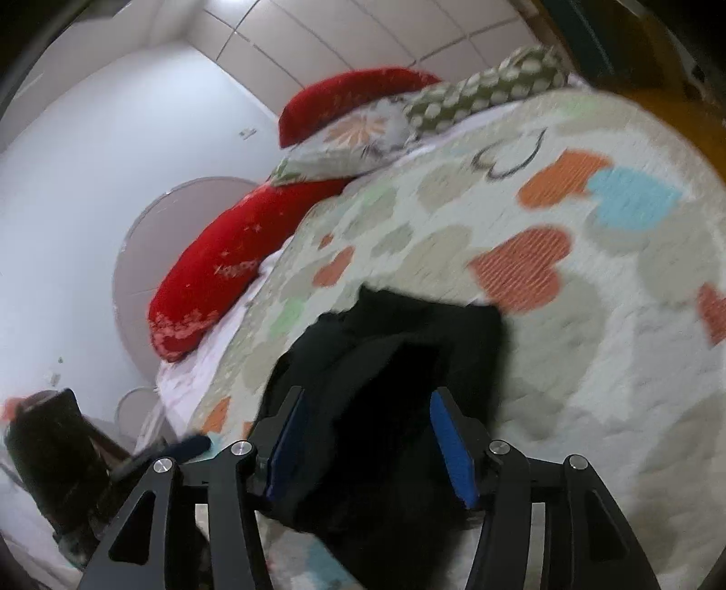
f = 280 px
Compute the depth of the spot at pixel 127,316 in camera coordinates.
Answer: roughly 113.9 cm
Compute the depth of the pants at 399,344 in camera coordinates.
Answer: roughly 16.1 cm
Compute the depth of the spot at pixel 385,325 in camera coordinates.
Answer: roughly 22.4 cm
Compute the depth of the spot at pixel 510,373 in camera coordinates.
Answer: roughly 15.6 cm
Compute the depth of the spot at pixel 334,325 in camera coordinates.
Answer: roughly 25.7 cm
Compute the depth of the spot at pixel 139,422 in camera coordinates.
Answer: roughly 104.5 cm
